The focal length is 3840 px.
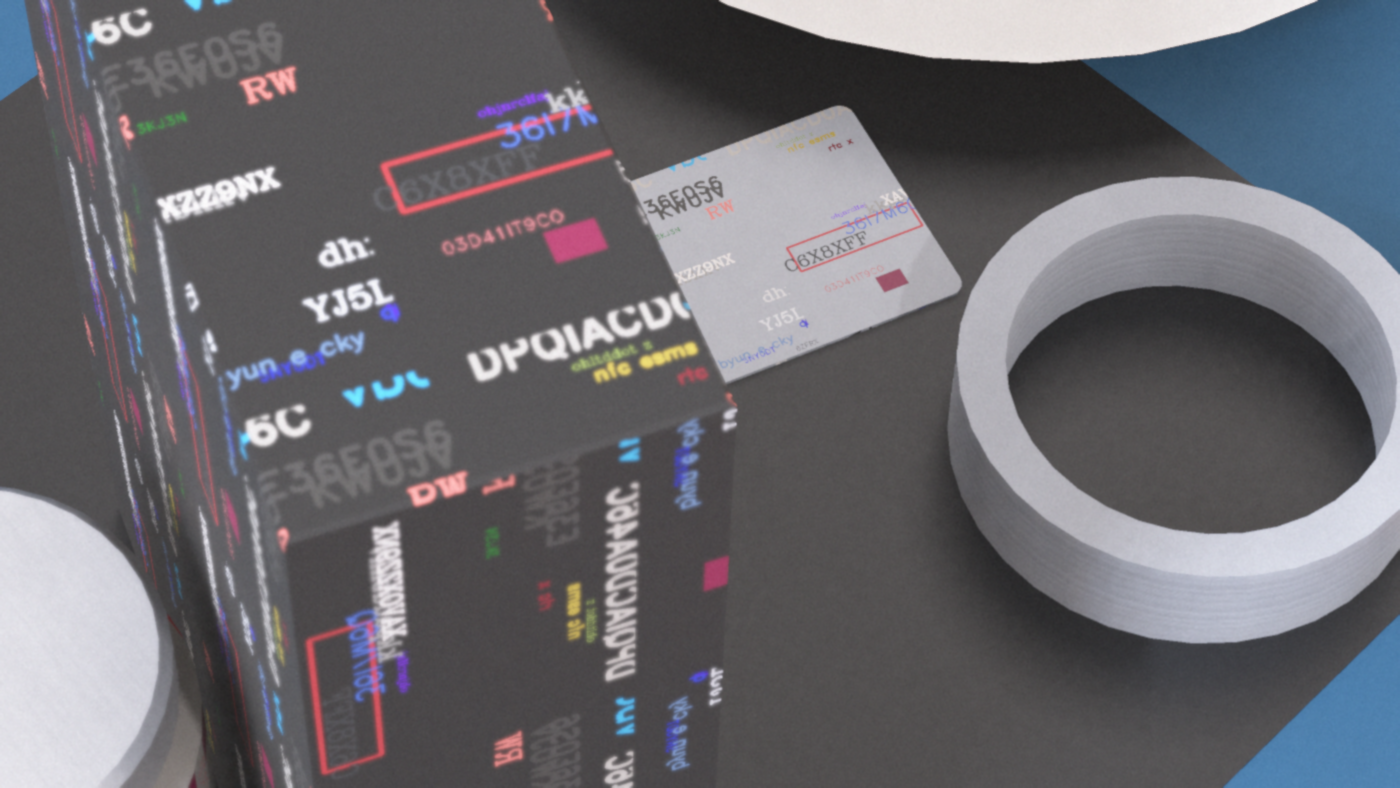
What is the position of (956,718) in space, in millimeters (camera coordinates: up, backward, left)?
(-61, -727, -49)

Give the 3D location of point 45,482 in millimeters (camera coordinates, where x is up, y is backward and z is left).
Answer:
(-17, -752, 128)

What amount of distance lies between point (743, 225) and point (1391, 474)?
14.5cm

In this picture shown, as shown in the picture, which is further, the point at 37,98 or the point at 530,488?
the point at 37,98

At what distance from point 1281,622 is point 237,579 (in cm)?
24.6

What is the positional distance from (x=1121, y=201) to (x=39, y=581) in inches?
10.24

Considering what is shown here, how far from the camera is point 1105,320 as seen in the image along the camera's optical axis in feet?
2.562

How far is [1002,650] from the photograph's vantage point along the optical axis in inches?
28.96

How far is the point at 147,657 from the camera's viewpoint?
59.4 centimetres

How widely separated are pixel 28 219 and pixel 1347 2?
0.286m

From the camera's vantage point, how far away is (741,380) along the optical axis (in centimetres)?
77.0

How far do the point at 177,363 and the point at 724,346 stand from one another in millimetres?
228

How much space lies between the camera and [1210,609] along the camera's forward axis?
72.8 cm

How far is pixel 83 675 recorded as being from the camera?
59.2cm

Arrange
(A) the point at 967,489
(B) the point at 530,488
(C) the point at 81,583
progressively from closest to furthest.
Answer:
(B) the point at 530,488 → (C) the point at 81,583 → (A) the point at 967,489

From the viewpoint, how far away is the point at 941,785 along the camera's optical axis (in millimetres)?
718

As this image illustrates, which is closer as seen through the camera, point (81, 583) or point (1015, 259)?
point (81, 583)

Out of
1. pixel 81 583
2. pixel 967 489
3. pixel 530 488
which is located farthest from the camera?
pixel 967 489

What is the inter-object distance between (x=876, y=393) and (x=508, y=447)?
26.9 centimetres

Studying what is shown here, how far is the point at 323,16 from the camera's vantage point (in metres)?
0.549

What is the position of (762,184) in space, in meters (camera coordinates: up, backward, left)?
(0.044, -0.798, -0.013)

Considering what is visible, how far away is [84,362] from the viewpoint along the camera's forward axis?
76.9cm
